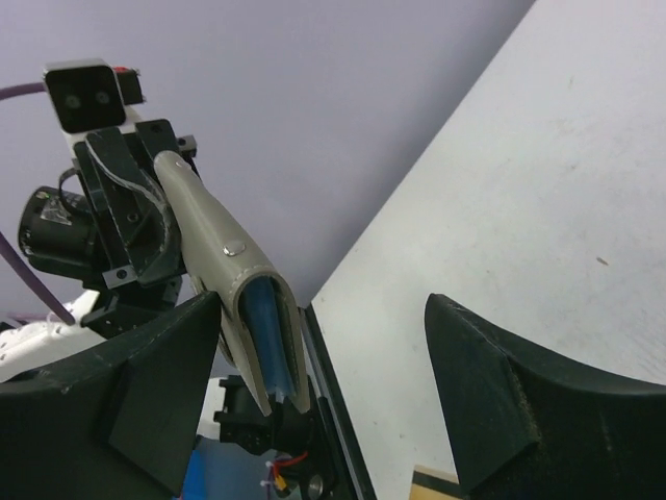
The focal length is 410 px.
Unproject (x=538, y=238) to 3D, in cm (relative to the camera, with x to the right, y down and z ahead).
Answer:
(22.4, -1.1, 44.0)

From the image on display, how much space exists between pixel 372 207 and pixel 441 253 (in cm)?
26.8

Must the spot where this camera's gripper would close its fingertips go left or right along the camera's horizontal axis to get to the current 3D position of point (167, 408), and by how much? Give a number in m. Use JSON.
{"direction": "left", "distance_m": 0.037}

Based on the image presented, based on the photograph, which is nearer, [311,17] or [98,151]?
[98,151]

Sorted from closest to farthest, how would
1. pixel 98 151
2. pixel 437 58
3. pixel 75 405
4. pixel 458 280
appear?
pixel 75 405
pixel 98 151
pixel 458 280
pixel 437 58

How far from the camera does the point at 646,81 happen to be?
1.368 ft

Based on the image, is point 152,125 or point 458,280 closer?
point 152,125

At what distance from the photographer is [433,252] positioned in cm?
57.2

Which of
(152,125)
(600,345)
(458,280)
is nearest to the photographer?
(152,125)

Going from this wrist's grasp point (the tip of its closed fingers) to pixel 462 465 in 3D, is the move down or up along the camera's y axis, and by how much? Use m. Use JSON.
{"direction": "down", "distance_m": 0.039}

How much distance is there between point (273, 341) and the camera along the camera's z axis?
0.14m

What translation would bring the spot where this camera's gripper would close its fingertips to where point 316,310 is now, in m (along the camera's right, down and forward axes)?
(-0.023, 0.097, 0.617)

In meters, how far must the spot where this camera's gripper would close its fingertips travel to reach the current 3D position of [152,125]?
0.19

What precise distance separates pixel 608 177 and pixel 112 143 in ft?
1.44

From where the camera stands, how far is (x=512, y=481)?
0.08 m

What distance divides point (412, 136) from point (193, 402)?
0.71 m

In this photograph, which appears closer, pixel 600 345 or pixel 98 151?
pixel 98 151

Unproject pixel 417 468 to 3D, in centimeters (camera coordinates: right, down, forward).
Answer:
(9.3, 23.4, 43.3)

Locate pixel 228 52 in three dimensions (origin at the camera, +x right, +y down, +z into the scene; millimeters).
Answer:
(-158, -302, 629)

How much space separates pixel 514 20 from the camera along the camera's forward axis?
70.1 centimetres

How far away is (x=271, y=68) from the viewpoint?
0.65m

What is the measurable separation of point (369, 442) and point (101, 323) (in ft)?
1.11

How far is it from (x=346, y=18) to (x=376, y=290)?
1.416ft

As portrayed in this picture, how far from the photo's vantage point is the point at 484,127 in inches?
23.77

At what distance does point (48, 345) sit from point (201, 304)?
1.213 ft

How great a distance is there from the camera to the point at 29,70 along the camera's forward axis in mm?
579

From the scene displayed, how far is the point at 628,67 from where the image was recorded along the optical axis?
0.44 m
